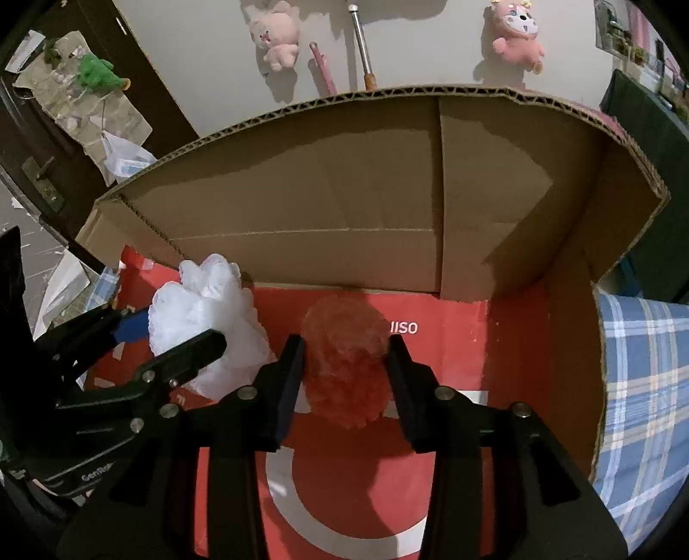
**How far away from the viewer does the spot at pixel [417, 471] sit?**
12.3 centimeters.

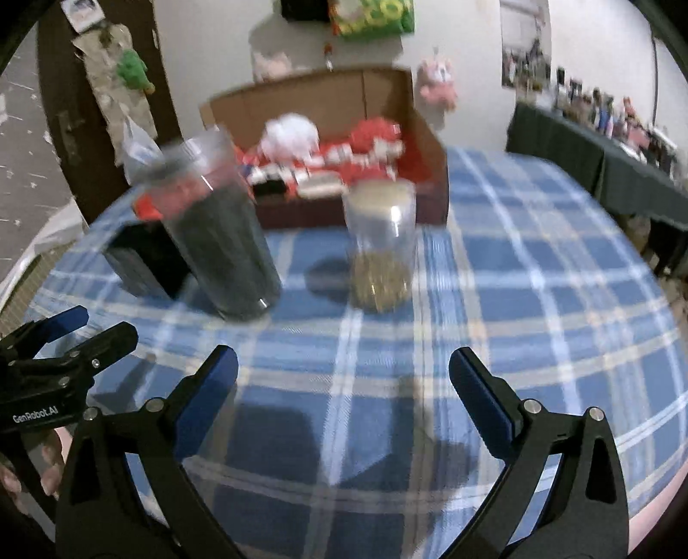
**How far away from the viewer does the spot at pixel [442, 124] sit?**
107.0 centimeters.

